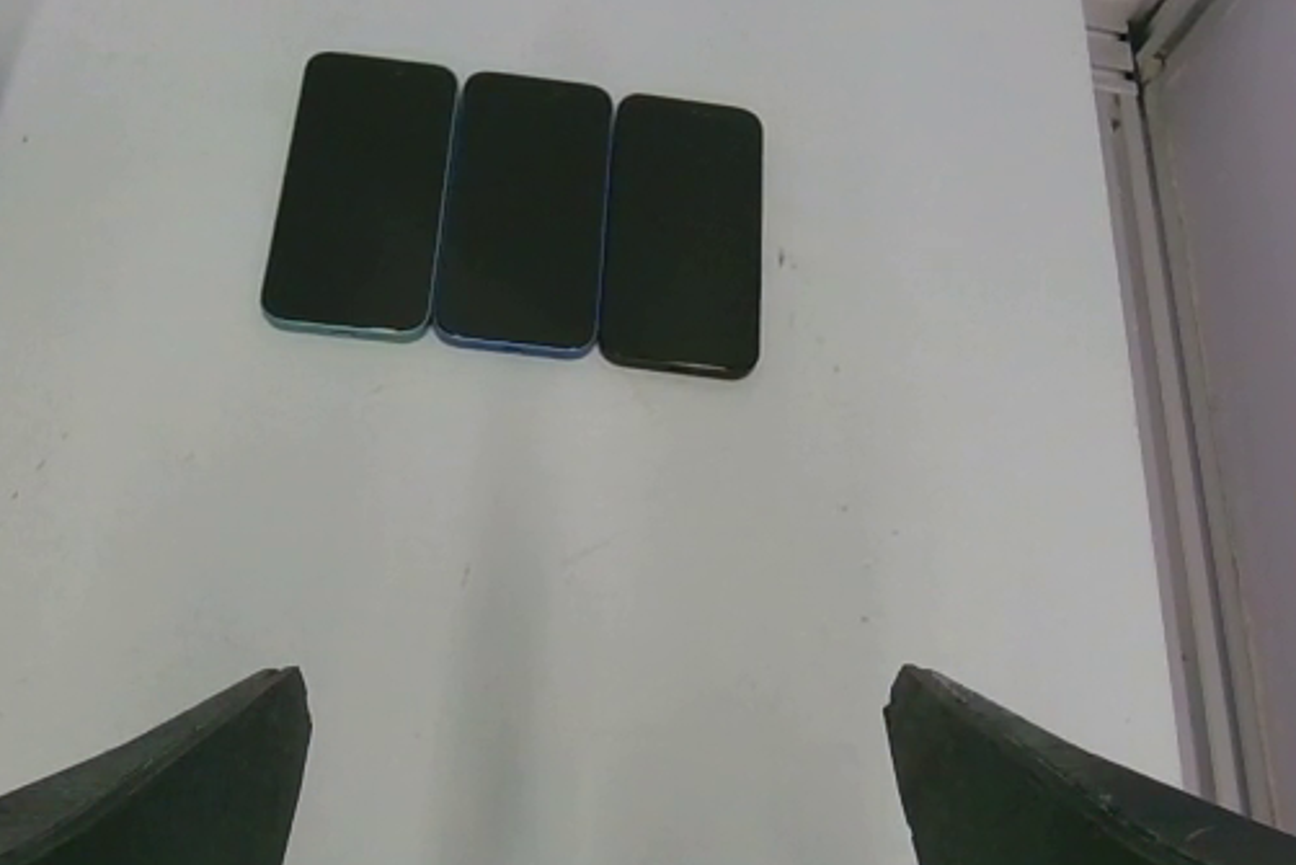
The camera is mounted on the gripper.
[INFO] camera depth of the phone near 352,246 (inches): 16.9
[INFO] width (the phone near 352,246) (inches): 2.7
